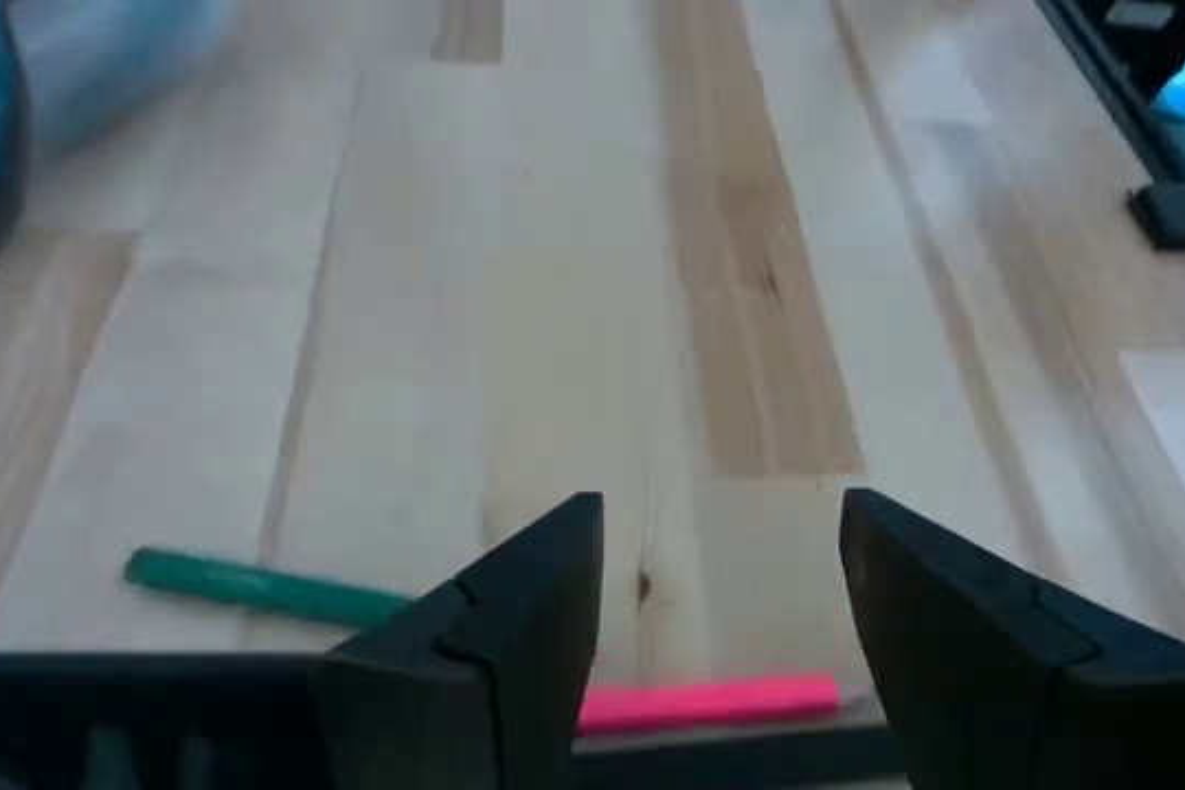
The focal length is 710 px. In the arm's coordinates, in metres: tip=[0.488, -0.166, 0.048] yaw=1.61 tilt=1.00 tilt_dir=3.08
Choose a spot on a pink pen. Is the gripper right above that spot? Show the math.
Pink pen: pixel (709, 703)
Where the gripper would land: (676, 632)
Offset right in the picture ~ 0.006 m
Offset up in the picture ~ -0.013 m
Picture right, in the arm's axes = (cos(yaw), sin(yaw)) = (cos(1.61), sin(1.61)) = (-0.039, 0.999)
Picture up, in the arm's axes = (-sin(yaw), cos(yaw)) = (-0.999, -0.039)
Move = offset right * picture right + offset up * picture up = 0.006 * (-0.039, 0.999) + (-0.013) * (-0.999, -0.039) = (0.013, 0.007) m
Target = tip + move = (0.488, -0.166) + (0.013, 0.007) = (0.501, -0.159) m
Length of the move = sqrt(0.013**2 + 0.007**2) = 0.015 m
Lined up (within 0.02 m)? 0.015 < 0.02, so yes
